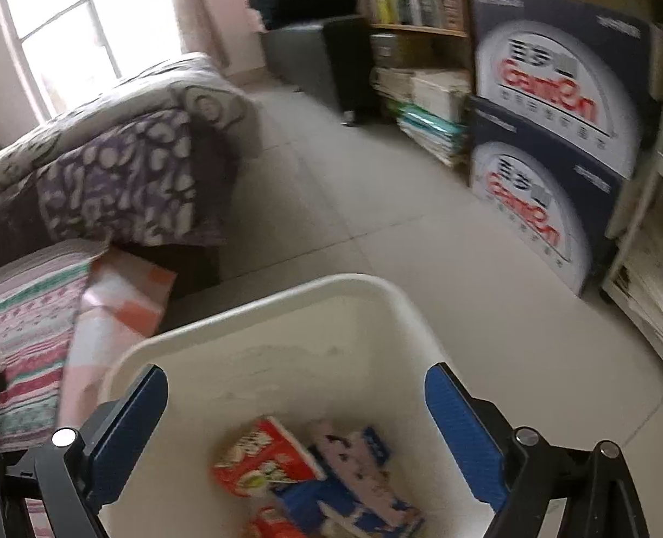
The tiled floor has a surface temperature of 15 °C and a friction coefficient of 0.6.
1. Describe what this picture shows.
A gripper with two blue-padded fingers is held over a pale open bin with a few colorful wrappers inside, in a room with a bed, a tiled floor, stacked boxes and shelves.
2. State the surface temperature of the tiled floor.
The tiled floor's surface temperature is 15 °C.
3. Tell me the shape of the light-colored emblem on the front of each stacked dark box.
The emblem is round.
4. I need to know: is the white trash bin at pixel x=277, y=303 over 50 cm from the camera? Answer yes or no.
No.
